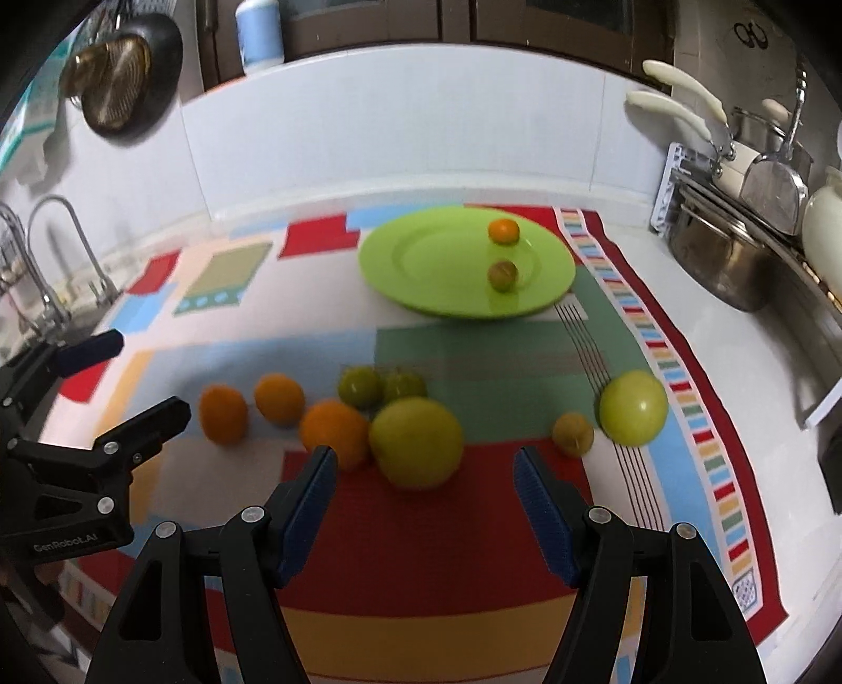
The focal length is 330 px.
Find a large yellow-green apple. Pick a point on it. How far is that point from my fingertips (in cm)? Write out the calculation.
Where the fingertips would meet: pixel (428, 450), depth ≈ 12.9 cm
Large yellow-green apple: pixel (416, 448), depth ≈ 14.8 cm
Ahead = object depth − fingertip depth = 14.8 − 12.9 = 1.9 cm
Right of the fingertips ≈ -0.5 cm
Down from the fingertips ≈ 0.4 cm
Distance = √(ahead² + right² + down²) = √(1.9² + (-0.5)² + 0.4²) = 2.0 cm
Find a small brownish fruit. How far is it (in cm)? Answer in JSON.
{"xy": [503, 274], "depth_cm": 27.4}
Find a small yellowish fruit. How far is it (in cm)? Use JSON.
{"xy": [572, 433], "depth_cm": 17.1}
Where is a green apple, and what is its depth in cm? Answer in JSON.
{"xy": [633, 406], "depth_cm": 16.4}
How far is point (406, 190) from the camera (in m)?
0.390
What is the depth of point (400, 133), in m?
0.343
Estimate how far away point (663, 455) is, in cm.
17.4
